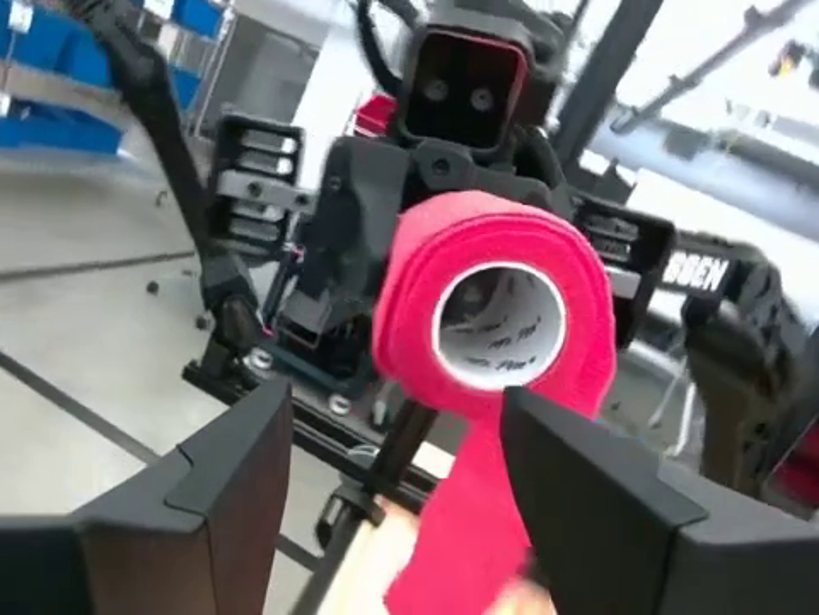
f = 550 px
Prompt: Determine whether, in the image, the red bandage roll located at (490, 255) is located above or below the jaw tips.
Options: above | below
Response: above

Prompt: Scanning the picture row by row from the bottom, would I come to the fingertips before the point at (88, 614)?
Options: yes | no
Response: no

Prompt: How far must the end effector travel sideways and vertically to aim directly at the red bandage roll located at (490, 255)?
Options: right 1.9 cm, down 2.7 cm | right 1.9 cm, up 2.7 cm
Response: right 1.9 cm, up 2.7 cm

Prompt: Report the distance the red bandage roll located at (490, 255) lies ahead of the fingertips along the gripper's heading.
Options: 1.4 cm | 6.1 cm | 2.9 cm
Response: 1.4 cm

